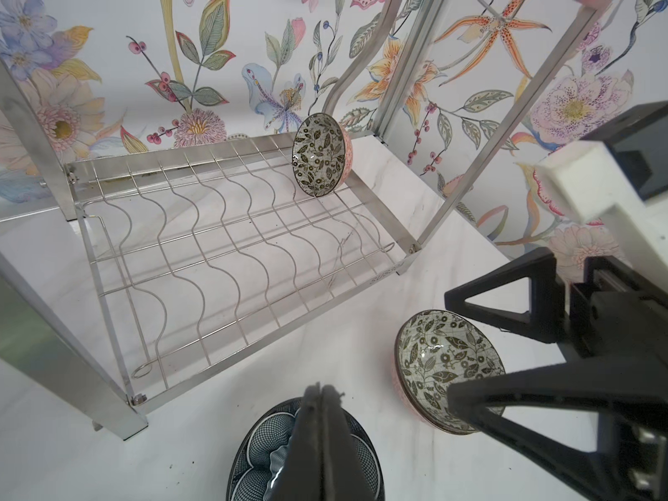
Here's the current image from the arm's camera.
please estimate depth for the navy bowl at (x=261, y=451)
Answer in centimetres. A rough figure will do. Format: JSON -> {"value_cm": 22}
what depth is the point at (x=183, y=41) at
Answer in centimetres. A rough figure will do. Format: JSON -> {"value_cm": 37}
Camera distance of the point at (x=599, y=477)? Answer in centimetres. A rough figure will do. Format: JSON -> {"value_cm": 13}
